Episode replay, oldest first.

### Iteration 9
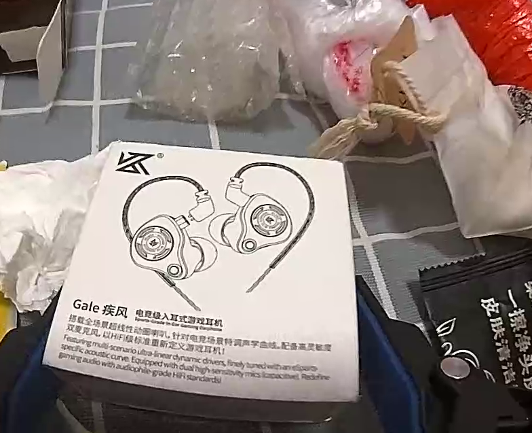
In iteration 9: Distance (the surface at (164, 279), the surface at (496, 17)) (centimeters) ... 20.8

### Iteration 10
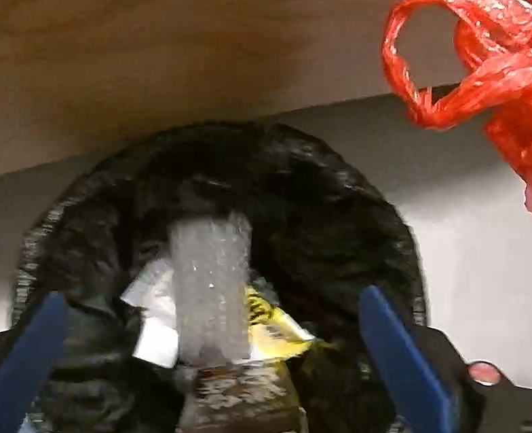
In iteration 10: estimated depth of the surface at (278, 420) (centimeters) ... 28.4
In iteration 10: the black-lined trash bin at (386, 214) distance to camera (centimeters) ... 28.2
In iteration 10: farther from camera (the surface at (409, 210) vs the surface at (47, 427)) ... surface at (409, 210)
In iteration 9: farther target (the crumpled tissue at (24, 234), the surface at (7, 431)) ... crumpled tissue at (24, 234)
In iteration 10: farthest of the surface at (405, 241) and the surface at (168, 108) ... surface at (405, 241)
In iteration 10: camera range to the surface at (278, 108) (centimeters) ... 27.9
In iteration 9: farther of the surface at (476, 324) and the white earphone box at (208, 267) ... surface at (476, 324)
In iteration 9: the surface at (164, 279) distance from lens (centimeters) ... 9.4
